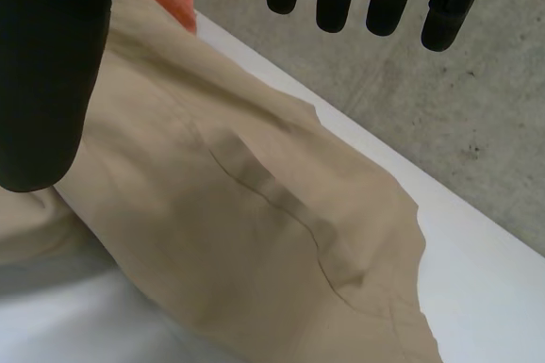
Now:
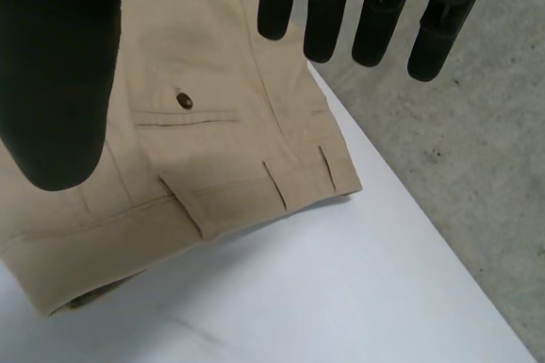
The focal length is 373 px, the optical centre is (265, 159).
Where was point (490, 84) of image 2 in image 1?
[507, 66]
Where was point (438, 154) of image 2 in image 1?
[476, 148]
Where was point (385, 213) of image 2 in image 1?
[447, 224]
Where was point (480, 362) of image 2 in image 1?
out of view
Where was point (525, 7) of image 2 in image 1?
out of view
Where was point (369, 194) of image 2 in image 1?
[424, 209]
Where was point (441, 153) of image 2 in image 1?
[479, 147]
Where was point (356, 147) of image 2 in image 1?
[392, 165]
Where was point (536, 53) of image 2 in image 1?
out of view
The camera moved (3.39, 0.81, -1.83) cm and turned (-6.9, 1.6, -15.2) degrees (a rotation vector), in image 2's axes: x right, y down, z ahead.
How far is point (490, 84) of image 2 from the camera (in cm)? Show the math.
Match in image 1: (507, 66)
Lens distortion: small
Corrected for the turn = (507, 66) rotated by (6.9, -1.6, 15.2) degrees = (521, 87)
Disparity in x = 521 − 490 = 31 px
Pixels from centre = 521 − 265 = 256 px
Depth = (focal length × move right − pixels from centre × move ahead) / disparity = (373 × 3.39 − 256 × (-1.83)) / 31 = (1264.47 − (-468.48)) / 31 = 1732.95 / 31 = 55.9 cm
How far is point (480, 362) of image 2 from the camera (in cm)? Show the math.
Match in image 1: out of view, so can't triangulate
Estimated depth ≈ 43.3 cm
